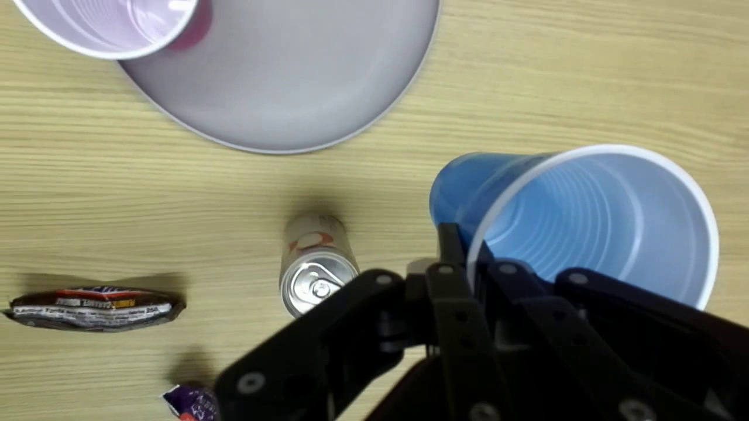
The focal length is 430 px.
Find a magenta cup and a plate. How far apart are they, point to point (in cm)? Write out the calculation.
Magenta cup: at (113, 30), depth ≈ 25.9 cm
Plate: at (300, 68), depth ≈ 35.1 cm
Gap across the image ≈ 9.7 cm
Depth gap = 35.1 - 25.9 = 9.2 cm
Straight-line distance = √(gap across the image² + depth gap²) = √(9.7² + 9.2²) = 13.4 cm
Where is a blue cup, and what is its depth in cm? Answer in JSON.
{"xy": [599, 208], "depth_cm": 19.0}
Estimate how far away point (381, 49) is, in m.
0.357
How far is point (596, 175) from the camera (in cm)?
18.5
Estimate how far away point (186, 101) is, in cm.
33.9
